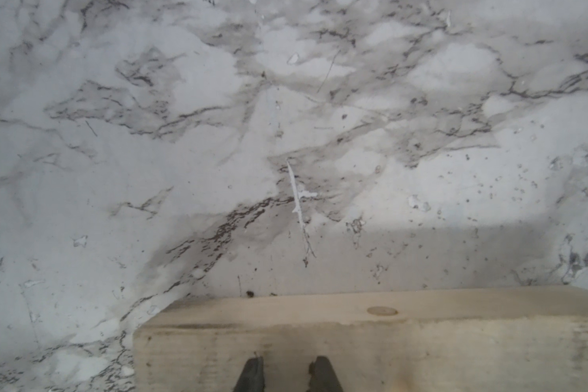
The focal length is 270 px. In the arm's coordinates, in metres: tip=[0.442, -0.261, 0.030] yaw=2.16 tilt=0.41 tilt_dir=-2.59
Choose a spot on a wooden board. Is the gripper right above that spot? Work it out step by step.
Wooden board: pixel (543, 358)
Going straight down, the gripper lands at: (283, 368)
Gap right in the picture: about 0.084 m
Gap up in the picture: about 0.007 m
Picture right, in the arm's axes = (cos(yaw), sin(yaw)) = (cos(2.16), sin(2.16)) = (-0.556, 0.831)
Picture up, in the arm's axes = (-sin(yaw), cos(yaw)) = (-0.831, -0.556)
Move = gap right * picture right + gap up * picture up = 0.084 * (-0.556, 0.831) + 0.007 * (-0.831, -0.556) = (-0.053, 0.066) m
New position = tip + move = (0.442, -0.261) + (-0.053, 0.066) = (0.389, -0.195) m
Distance to move = sqrt((-0.053)^2 + 0.066^2) = 0.085 m
Lined up (within 0.02 m)? 0.085 >= 0.02, so no
